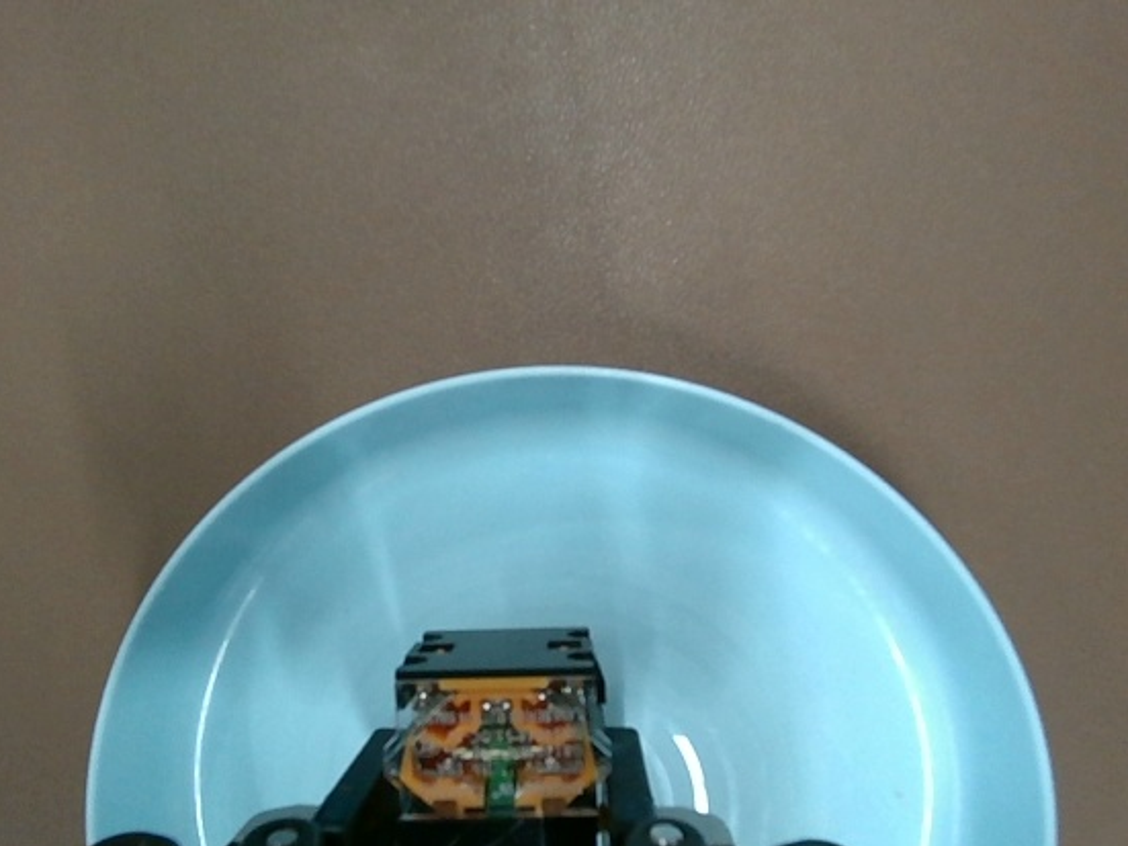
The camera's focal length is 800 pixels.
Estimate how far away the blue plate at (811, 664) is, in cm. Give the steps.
Actual size ≈ 16.3 cm
Edges: (159, 578), (1034, 705)
Size in the image = √((1034 − 159)² + (705 − 578)²) = 884 px
Depth = focal length × actual size / size in the image = 800 × 16.3 / 884 = 14.8 cm
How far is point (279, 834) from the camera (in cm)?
11.8
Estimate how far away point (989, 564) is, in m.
0.159
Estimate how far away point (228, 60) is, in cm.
15.4
